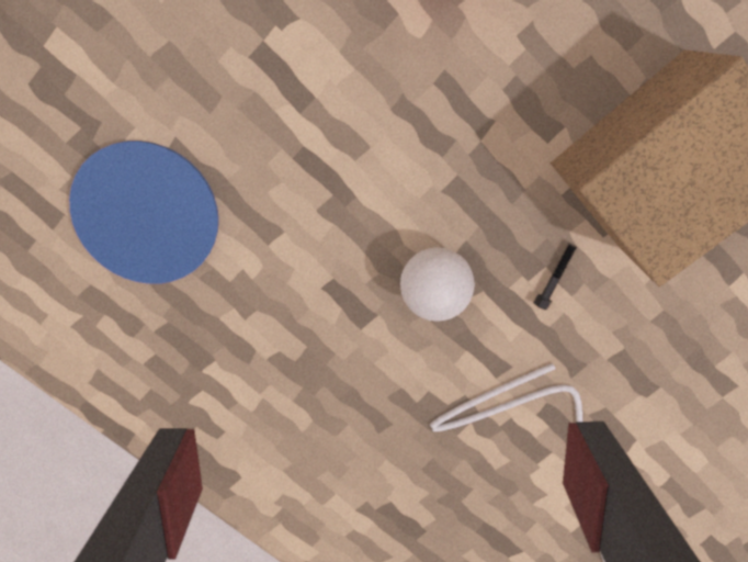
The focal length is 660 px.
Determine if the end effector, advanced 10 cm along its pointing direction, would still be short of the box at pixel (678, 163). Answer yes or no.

yes

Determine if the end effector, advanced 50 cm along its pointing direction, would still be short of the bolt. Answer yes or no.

no

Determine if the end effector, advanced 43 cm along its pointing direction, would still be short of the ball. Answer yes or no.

no

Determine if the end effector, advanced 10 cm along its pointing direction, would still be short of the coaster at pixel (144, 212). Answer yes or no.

yes

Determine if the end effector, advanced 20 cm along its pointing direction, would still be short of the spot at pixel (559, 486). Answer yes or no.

yes

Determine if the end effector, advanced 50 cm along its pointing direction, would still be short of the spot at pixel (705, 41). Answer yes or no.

no

